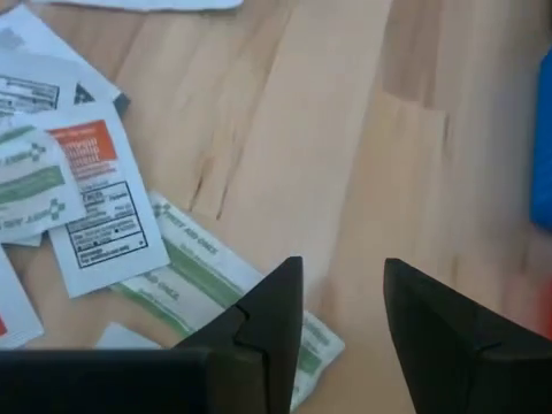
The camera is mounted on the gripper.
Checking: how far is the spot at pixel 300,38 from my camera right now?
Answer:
6.4 in
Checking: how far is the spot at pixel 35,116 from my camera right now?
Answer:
5.4 in
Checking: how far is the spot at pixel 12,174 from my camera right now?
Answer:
5.1 in
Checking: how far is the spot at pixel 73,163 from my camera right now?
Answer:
5.3 in
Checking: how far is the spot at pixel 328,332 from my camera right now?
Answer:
5.3 in
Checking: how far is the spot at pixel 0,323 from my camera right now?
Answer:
4.8 in
